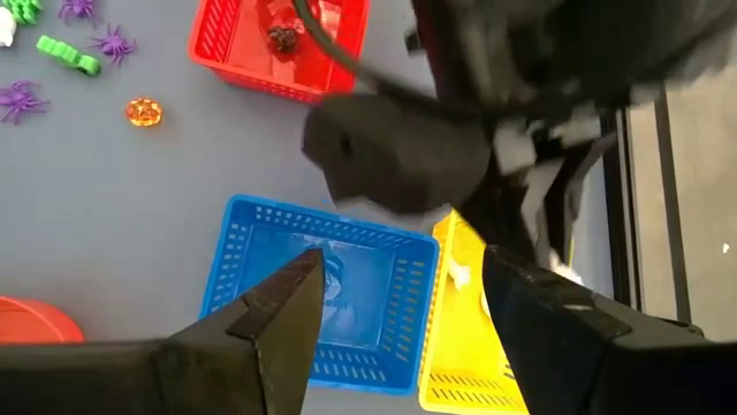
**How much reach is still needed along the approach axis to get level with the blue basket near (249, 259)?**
16.3 cm

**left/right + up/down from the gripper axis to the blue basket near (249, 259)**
left by 10.3 cm / down by 8.7 cm

